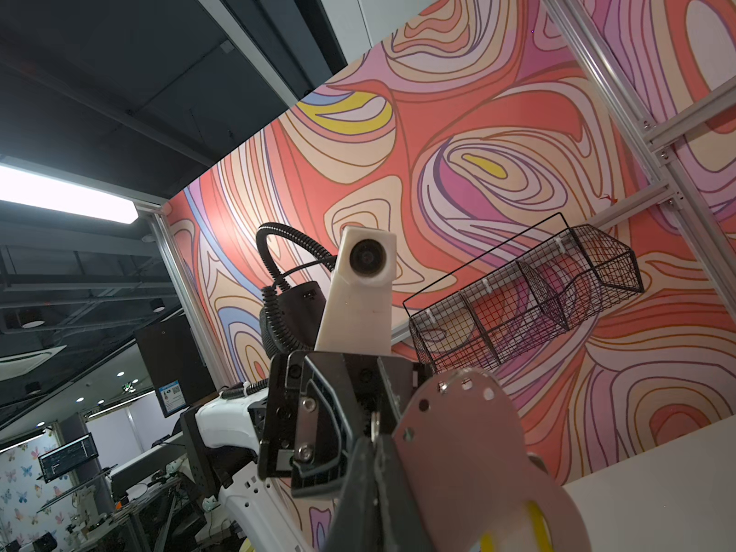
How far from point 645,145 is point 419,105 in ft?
1.460

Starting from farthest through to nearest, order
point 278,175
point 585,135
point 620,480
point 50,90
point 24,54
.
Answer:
point 50,90 > point 24,54 > point 278,175 > point 585,135 > point 620,480

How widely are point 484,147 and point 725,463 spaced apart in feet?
2.059

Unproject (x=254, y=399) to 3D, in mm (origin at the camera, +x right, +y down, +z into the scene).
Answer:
(-149, 151, 406)

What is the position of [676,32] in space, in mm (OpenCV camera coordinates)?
(481, -354, 476)

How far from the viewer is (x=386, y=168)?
0.711 m

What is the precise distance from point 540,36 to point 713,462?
77.7cm

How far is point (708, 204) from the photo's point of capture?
547 mm

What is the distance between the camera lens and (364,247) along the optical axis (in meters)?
0.193

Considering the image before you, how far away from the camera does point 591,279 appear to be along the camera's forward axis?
0.594 meters

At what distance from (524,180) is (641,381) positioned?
43.2 centimetres

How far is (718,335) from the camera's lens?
56.7 centimetres

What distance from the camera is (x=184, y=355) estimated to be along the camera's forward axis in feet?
2.856

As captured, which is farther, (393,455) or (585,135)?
(585,135)

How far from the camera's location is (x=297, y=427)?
6.31 inches

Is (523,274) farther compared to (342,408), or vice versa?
(523,274)

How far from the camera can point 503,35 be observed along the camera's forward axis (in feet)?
2.168
